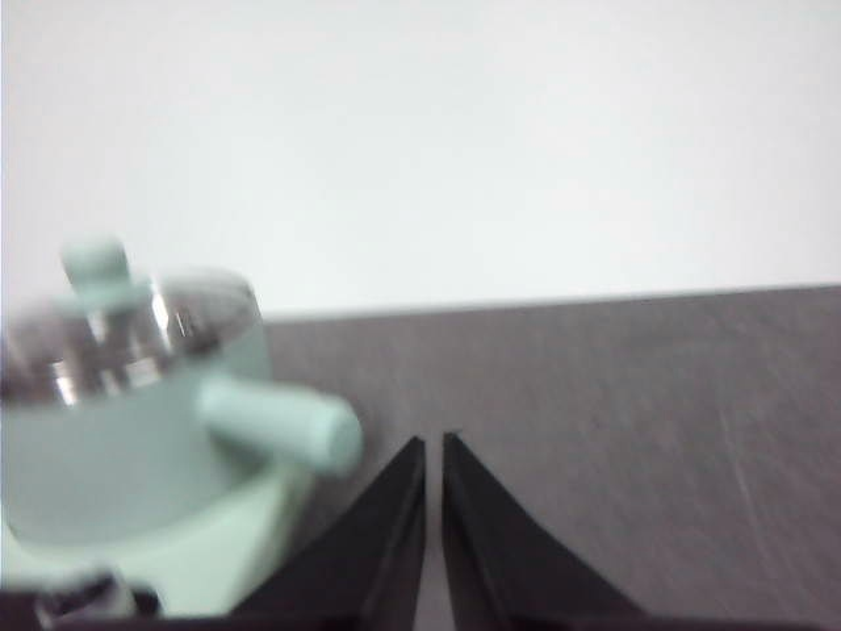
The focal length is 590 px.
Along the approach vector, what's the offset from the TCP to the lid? 21.6 centimetres from the fingertips.
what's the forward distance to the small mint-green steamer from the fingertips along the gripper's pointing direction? Around 14.4 centimetres to go.
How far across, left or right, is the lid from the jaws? Probably 18.7 centimetres left.
